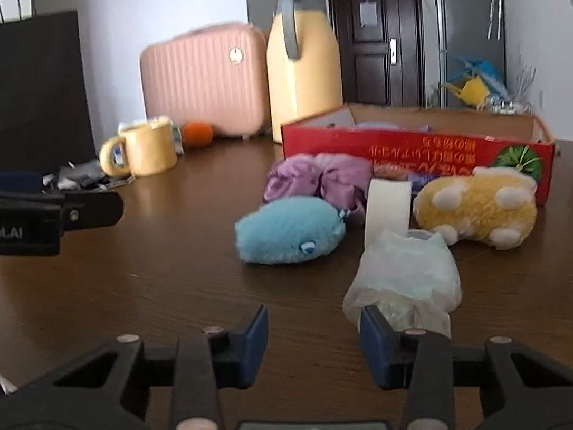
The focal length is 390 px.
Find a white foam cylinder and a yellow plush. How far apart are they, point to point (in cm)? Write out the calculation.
White foam cylinder: pixel (386, 207), depth ≈ 29.7 cm
Yellow plush: pixel (477, 205), depth ≈ 29.1 cm
Gap in the image plane ≈ 7.3 cm
Depth gap = 29.7 − 29.1 = 0.6 cm
Straight-line distance = √(gap in the image plane² + depth gap²) = √(7.3² + 0.6²) = 7.3 cm
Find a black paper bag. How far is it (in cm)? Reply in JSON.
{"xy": [24, 89], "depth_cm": 51.3}
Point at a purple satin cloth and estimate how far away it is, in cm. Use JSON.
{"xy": [319, 181], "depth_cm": 37.6}
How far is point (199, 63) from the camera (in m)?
0.752
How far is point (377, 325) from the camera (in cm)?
11.8
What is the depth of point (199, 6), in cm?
279.4
